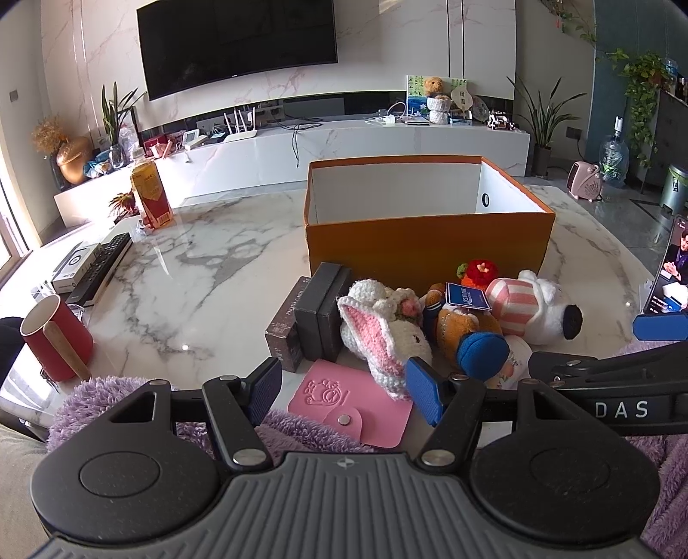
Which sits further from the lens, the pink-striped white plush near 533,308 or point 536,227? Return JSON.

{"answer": "point 536,227"}

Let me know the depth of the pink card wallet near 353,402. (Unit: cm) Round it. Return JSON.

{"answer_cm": 27}

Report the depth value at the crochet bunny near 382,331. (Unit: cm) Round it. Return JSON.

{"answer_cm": 25}

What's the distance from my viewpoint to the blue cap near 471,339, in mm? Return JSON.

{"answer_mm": 238}

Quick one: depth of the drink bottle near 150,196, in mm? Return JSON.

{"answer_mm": 569}

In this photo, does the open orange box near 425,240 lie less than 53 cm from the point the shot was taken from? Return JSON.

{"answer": true}

